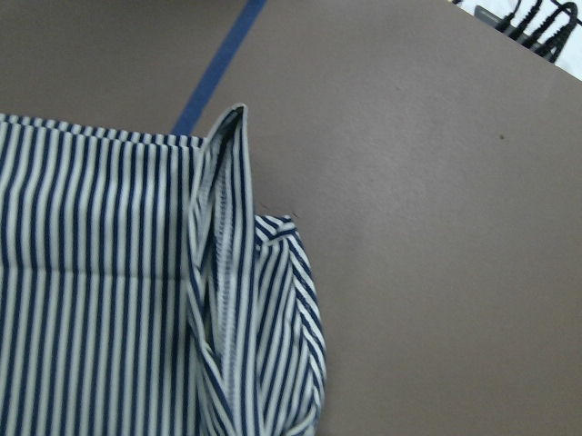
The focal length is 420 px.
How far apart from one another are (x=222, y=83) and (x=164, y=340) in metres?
0.148

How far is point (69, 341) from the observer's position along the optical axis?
19.7 centimetres

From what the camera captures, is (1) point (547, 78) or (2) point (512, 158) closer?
(2) point (512, 158)

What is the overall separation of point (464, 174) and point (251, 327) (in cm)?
17.2

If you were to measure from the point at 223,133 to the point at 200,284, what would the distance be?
82 millimetres

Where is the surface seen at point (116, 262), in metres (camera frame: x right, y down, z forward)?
(-0.087, 0.022, 0.208)

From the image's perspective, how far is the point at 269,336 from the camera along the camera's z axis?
216 millimetres

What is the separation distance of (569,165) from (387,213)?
0.493 ft

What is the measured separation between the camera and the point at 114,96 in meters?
0.233

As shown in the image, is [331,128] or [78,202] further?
[331,128]

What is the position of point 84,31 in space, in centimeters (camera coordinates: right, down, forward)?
(-11.7, -10.5, 23.7)

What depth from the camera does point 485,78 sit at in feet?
0.977

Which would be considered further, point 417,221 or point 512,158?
point 512,158

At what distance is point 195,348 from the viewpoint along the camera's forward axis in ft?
0.685

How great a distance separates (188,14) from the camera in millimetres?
254

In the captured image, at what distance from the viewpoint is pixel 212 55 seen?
25.2 cm

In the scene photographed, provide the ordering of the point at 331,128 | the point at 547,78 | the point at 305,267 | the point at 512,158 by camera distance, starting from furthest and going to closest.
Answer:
the point at 547,78 → the point at 512,158 → the point at 331,128 → the point at 305,267

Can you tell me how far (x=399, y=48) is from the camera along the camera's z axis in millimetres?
286

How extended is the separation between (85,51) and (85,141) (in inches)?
2.26

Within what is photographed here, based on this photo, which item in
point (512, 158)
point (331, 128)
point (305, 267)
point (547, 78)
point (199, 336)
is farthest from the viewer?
point (547, 78)

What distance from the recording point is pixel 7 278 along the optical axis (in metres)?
0.197

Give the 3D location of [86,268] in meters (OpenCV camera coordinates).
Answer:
(-0.100, 0.025, 0.205)

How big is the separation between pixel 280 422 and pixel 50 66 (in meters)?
0.224
